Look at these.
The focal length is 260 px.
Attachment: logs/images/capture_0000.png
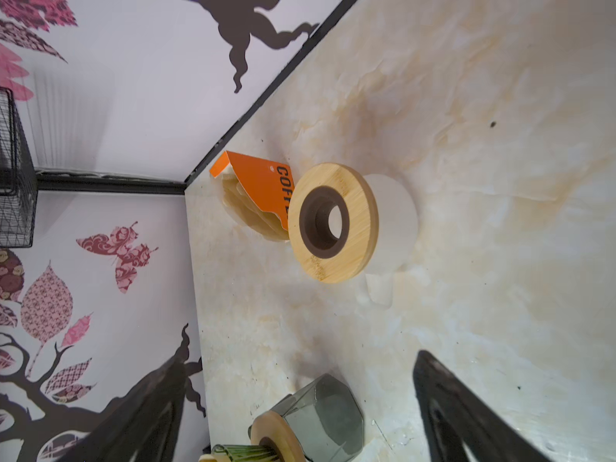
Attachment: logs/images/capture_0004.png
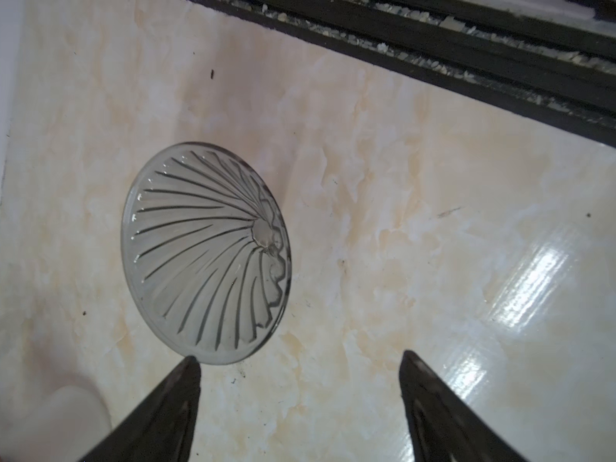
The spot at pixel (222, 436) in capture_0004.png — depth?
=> The camera depth at the spot at pixel (222, 436) in capture_0004.png is 0.257 m.
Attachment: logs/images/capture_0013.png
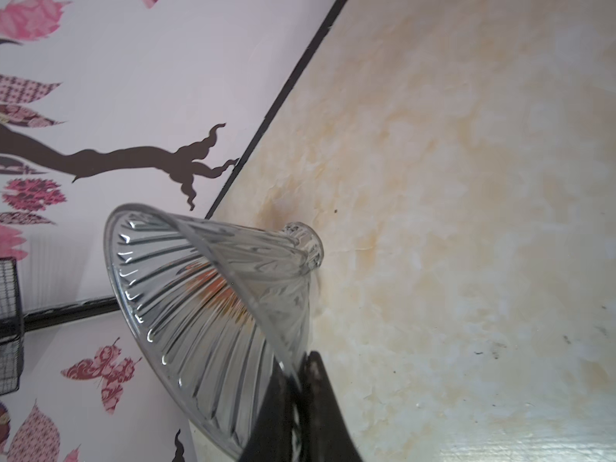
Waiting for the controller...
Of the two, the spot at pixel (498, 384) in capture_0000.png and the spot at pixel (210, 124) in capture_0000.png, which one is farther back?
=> Between the spot at pixel (498, 384) in capture_0000.png and the spot at pixel (210, 124) in capture_0000.png, the object deeper in the scene is the spot at pixel (210, 124) in capture_0000.png.
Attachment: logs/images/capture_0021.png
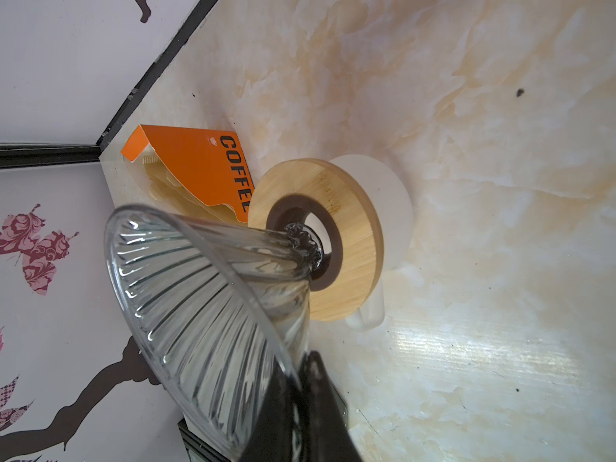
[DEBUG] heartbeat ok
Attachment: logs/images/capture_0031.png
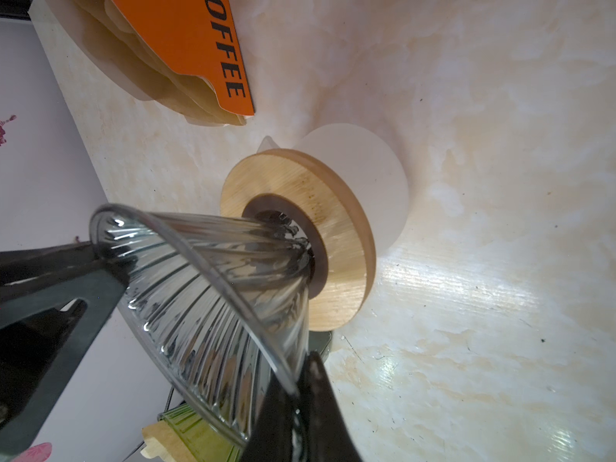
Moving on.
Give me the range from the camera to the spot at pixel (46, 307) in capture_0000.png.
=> Relative to the camera, the spot at pixel (46, 307) in capture_0000.png sits at a depth of 0.594 m.
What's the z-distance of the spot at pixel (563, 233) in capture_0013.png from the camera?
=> Measured from the camera, the spot at pixel (563, 233) in capture_0013.png is 0.217 m away.
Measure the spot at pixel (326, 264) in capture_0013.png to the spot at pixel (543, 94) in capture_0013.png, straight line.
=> The straight-line distance between the spot at pixel (326, 264) in capture_0013.png and the spot at pixel (543, 94) in capture_0013.png is 0.282 m.
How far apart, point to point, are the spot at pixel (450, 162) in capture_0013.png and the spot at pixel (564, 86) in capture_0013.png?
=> The Euclidean distance from the spot at pixel (450, 162) in capture_0013.png to the spot at pixel (564, 86) in capture_0013.png measures 0.094 m.
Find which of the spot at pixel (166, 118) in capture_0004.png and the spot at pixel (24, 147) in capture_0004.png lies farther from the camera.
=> Between the spot at pixel (166, 118) in capture_0004.png and the spot at pixel (24, 147) in capture_0004.png, the greater distance from the camera belongs to the spot at pixel (24, 147) in capture_0004.png.
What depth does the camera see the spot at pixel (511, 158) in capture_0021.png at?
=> The distance between the lens and the spot at pixel (511, 158) in capture_0021.png is 0.173 m.
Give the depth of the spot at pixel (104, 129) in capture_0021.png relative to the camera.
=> From the lens, the spot at pixel (104, 129) in capture_0021.png is about 0.575 m away.
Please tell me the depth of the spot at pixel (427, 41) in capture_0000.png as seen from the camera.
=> Along the camera's viewing axis, the spot at pixel (427, 41) in capture_0000.png is 0.251 m out.
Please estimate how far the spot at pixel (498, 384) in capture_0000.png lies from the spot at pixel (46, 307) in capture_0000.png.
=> The 3D distance between the spot at pixel (498, 384) in capture_0000.png and the spot at pixel (46, 307) in capture_0000.png comes to 0.857 m.
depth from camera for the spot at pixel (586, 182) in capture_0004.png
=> The distance between the lens and the spot at pixel (586, 182) in capture_0004.png is 0.147 m.
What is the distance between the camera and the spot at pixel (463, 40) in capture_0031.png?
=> The spot at pixel (463, 40) in capture_0031.png has a depth from the camera of 0.141 m.
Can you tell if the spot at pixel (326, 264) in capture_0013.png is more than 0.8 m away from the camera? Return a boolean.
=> false
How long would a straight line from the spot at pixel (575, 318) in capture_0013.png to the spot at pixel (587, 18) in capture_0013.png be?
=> The vector from the spot at pixel (575, 318) in capture_0013.png to the spot at pixel (587, 18) in capture_0013.png has a length of 0.218 m.
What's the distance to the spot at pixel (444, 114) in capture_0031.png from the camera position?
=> The range from the camera to the spot at pixel (444, 114) in capture_0031.png is 0.159 m.
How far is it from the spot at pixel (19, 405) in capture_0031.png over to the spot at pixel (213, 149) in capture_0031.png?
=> The real-world distance between the spot at pixel (19, 405) in capture_0031.png and the spot at pixel (213, 149) in capture_0031.png is approximately 0.247 m.
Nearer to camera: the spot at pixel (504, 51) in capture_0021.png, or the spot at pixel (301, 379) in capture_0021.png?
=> Comparing how far the spot at pixel (504, 51) in capture_0021.png and the spot at pixel (301, 379) in capture_0021.png are from the camera, the nearer is the spot at pixel (301, 379) in capture_0021.png.
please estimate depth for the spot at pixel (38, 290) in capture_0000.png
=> Seen from the camera, the spot at pixel (38, 290) in capture_0000.png lies at a depth of 0.589 m.
